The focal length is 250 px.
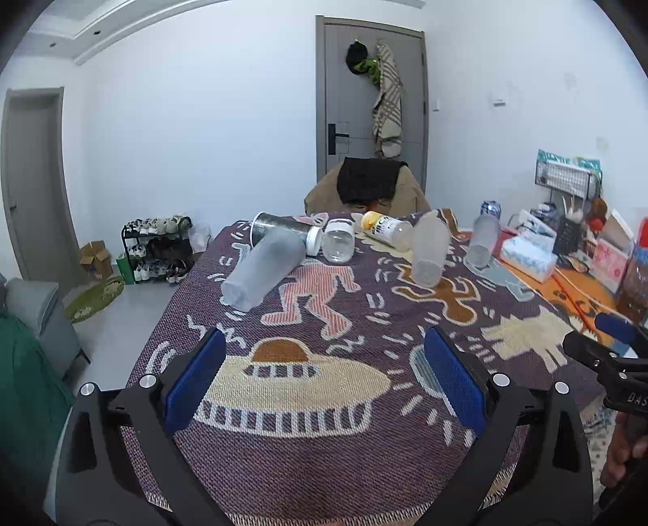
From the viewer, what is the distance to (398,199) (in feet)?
3.373

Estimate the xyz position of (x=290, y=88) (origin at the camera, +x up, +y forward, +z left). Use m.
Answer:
(1.243, 1.486, 0.242)

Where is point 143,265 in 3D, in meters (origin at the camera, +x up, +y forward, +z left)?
(-0.056, 1.749, 1.569)

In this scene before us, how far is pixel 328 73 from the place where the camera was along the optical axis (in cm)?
145.4

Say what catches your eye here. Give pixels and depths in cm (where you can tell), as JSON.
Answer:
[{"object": "dark tumbler", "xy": [266, 226]}, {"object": "clear jar", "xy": [337, 245]}, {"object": "yellow-capped bottle", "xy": [386, 231], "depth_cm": 54.6}, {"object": "chair", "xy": [412, 194], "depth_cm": 98.6}]

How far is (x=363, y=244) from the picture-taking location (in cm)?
57.8

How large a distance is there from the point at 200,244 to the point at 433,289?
5.899 ft

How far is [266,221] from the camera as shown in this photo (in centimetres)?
50.5

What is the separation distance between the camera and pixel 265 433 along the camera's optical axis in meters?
0.182

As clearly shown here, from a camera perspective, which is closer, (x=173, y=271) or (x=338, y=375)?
(x=338, y=375)

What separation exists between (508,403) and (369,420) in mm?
183

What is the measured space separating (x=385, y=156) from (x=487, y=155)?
29.93 inches

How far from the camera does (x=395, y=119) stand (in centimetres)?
151.7

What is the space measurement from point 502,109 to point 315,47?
1361 millimetres

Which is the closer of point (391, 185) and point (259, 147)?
point (391, 185)

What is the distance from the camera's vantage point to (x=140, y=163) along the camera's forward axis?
153.4 cm

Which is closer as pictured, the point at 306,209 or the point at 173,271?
the point at 306,209

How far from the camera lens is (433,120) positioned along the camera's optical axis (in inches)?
62.50
